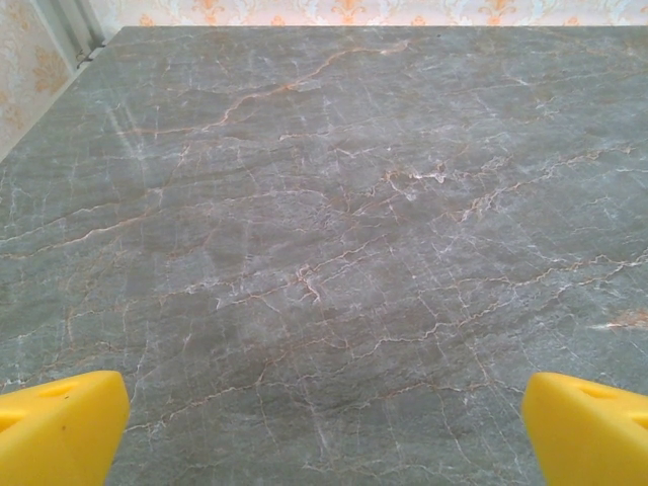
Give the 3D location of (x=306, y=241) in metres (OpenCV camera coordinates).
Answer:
(-0.007, -0.001, 0.220)

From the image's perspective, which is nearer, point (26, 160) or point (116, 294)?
point (116, 294)

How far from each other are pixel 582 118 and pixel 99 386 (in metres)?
0.326

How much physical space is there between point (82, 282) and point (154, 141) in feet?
0.396

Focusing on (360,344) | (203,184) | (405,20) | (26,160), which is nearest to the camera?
(360,344)

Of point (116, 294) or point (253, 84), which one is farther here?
point (253, 84)

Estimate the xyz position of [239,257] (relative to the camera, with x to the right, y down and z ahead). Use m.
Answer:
(-0.043, 0.007, 0.214)

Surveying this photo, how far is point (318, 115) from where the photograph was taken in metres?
0.294

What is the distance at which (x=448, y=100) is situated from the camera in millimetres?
300

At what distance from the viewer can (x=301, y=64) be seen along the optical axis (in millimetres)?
344

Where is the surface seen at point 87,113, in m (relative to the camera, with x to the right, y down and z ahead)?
(-0.182, -0.102, 0.310)

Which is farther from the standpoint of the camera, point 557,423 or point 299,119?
point 299,119

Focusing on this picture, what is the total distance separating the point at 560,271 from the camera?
7.89 inches

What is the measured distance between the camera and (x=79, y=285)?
0.682 feet

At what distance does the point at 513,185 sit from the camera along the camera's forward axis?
0.240 metres

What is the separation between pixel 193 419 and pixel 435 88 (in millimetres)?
283

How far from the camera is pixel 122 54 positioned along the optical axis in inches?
14.62

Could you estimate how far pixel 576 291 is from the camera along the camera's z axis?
19.3cm

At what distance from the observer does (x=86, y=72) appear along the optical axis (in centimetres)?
35.3

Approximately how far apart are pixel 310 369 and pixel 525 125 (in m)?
0.228

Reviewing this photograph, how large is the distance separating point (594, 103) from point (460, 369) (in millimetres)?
243

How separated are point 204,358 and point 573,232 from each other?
7.98 inches

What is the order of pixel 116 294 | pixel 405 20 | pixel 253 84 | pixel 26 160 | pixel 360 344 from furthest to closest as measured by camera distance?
pixel 405 20 → pixel 253 84 → pixel 26 160 → pixel 116 294 → pixel 360 344
